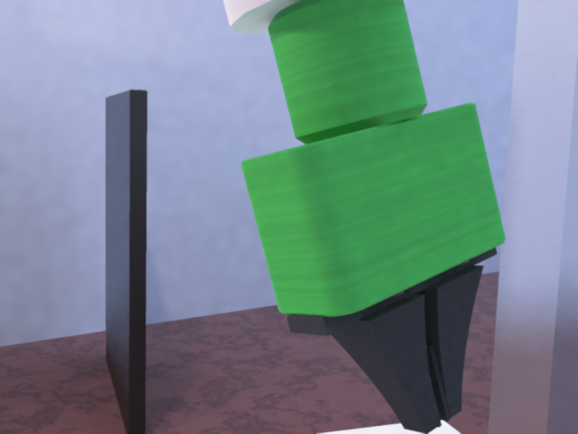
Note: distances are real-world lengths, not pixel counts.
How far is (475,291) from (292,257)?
77 millimetres

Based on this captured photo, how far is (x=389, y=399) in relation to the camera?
246 mm

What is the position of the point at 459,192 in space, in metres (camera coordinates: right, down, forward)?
(0.058, -0.008, 0.242)

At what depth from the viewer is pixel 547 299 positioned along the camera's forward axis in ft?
4.107

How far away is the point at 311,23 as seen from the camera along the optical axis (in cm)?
22.0

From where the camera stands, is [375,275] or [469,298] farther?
[469,298]

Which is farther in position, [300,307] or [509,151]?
[509,151]

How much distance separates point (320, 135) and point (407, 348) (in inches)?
3.00

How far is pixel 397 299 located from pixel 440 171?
0.148 ft

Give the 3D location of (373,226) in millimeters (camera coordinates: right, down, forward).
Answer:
(26, 3, 216)

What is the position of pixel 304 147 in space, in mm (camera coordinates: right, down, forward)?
(5, -20, 206)

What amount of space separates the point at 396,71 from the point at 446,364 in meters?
0.104

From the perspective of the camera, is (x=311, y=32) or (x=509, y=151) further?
(x=509, y=151)

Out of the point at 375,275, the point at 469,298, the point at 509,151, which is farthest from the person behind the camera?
the point at 509,151

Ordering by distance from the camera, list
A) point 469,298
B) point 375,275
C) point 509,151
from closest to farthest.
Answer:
point 375,275
point 469,298
point 509,151

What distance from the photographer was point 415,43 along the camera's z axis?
4129 millimetres

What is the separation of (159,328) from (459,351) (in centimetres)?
312.2

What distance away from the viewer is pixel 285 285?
22.6 cm

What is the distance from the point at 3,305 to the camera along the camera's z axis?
9.578 ft

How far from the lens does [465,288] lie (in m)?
0.251

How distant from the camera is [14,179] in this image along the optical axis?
2882 mm

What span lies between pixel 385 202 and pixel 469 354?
2.959 meters

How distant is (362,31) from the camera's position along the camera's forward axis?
0.715ft
